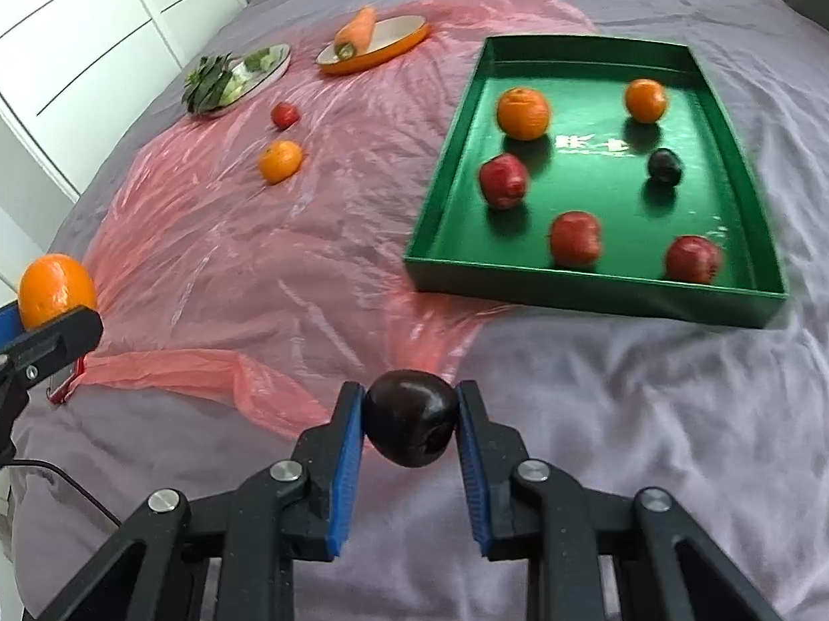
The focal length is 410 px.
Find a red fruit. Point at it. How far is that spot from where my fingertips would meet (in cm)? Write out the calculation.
Where the fingertips would meet: at (410, 400), depth ~ 12.9 cm
Red fruit: at (503, 177), depth ~ 24.9 cm
Ahead = object depth - fingertip depth = 24.9 - 12.9 = 12.0 cm
Right of the fingertips ~ 6.0 cm
Down from the fingertips ~ -10.6 cm
Straight-line distance = sqrt(ahead**2 + right**2 + down**2) = sqrt(12.0**2 + 6.0**2 + (-10.6)**2) = 17.1 cm
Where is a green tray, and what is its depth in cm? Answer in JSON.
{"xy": [477, 265], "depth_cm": 21.3}
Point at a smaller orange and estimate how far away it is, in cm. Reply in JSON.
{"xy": [644, 99], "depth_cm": 26.1}
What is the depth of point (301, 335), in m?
0.257
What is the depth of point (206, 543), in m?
0.063
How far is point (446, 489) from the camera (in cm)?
17.7
